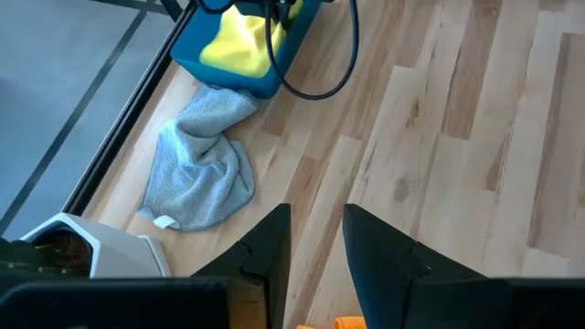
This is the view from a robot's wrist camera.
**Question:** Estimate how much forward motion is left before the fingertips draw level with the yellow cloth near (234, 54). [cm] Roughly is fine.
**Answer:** 41 cm.

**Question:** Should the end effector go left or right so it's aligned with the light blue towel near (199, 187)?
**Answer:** Should be left.

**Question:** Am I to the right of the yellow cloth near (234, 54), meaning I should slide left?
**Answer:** Yep

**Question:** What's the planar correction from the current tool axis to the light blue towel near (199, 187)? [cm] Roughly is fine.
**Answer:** Shift 16 cm left and 13 cm down.

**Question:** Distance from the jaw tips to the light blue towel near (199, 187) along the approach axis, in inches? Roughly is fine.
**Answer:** About 12 in, forward only.

